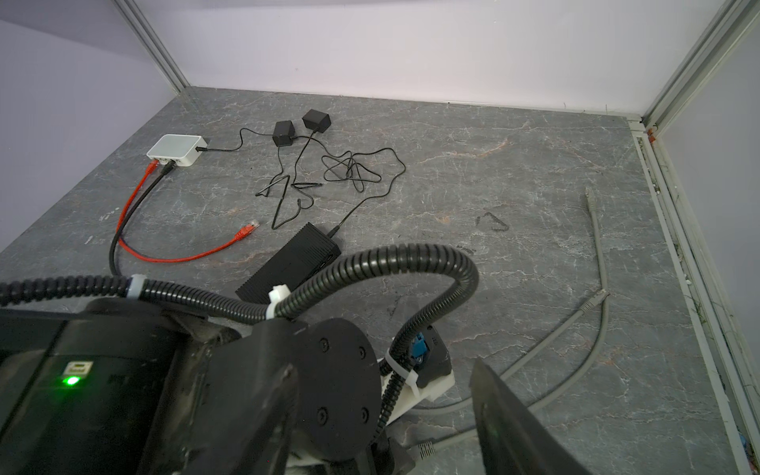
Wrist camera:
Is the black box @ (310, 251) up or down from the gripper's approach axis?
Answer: The gripper should go down.
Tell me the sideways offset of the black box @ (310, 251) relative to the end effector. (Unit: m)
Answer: Looks like 0.105 m to the left.
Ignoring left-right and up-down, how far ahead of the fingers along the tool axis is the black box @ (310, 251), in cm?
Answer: Approximately 27.8 cm.
